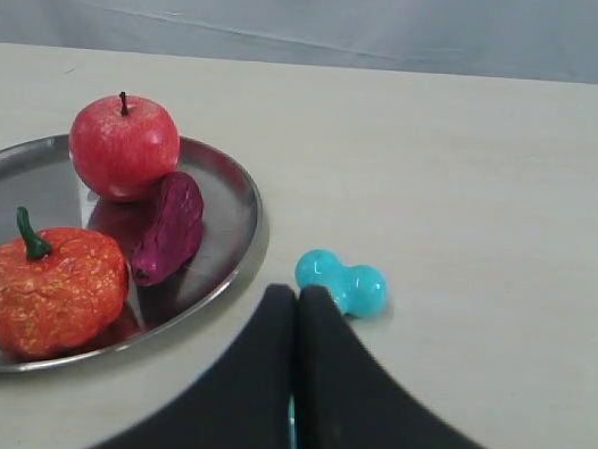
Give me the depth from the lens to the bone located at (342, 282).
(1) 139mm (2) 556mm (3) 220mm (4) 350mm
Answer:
(4)
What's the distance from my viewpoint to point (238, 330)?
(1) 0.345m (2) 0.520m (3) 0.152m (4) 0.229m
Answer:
(1)
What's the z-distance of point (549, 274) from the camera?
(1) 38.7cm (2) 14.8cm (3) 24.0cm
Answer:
(1)
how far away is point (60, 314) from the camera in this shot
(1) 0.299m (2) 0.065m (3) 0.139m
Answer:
(1)
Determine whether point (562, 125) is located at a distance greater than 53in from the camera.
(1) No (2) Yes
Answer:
(1)
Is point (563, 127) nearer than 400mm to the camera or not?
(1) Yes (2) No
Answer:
(2)
